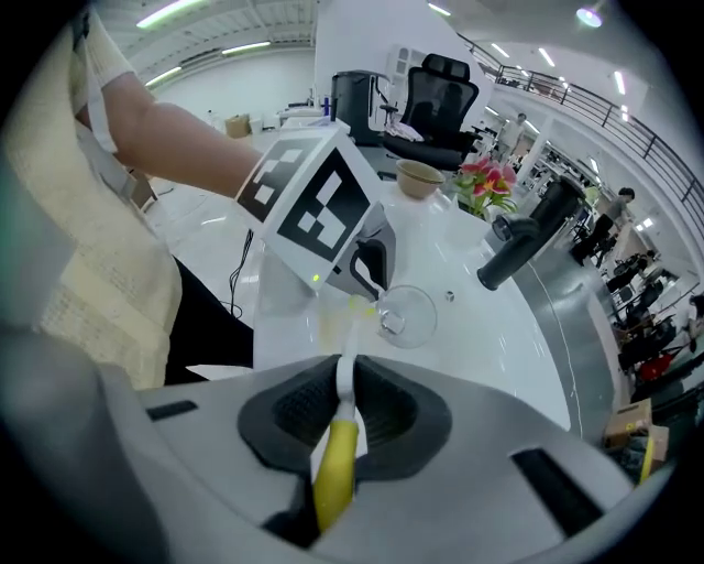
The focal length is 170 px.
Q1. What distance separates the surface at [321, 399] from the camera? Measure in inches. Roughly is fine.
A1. 3 in

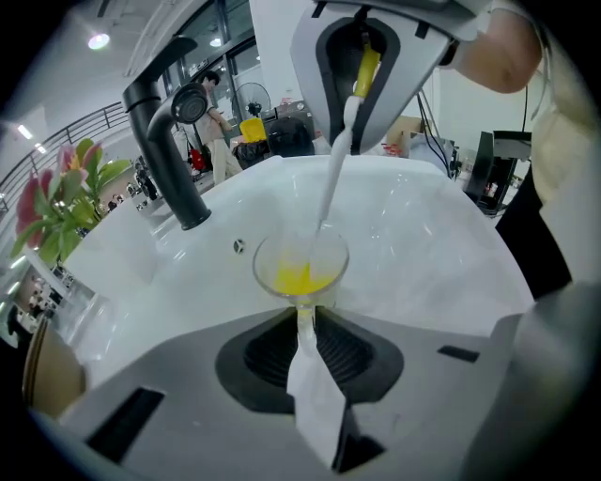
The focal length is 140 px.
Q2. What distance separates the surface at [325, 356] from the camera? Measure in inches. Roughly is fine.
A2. 3 in

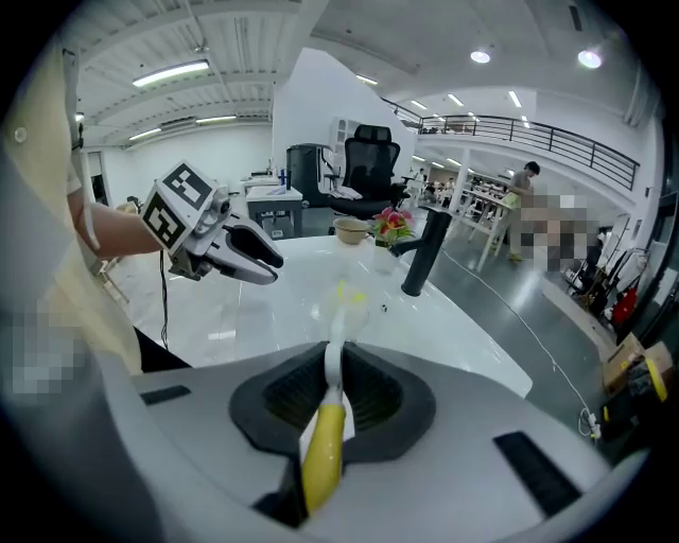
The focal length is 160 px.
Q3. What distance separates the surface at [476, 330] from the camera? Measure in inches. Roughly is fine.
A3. 9 in

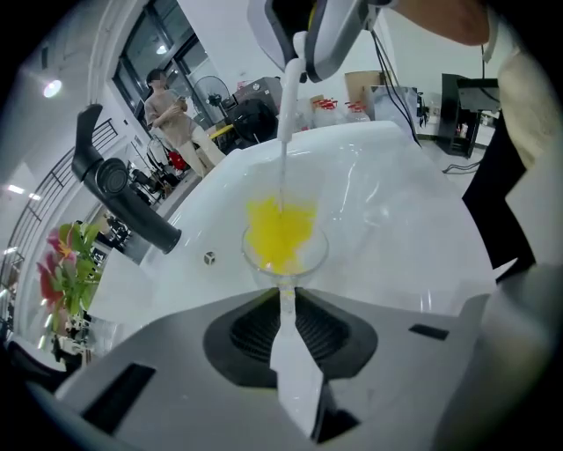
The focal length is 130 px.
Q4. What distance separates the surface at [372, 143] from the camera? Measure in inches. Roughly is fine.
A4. 6 in

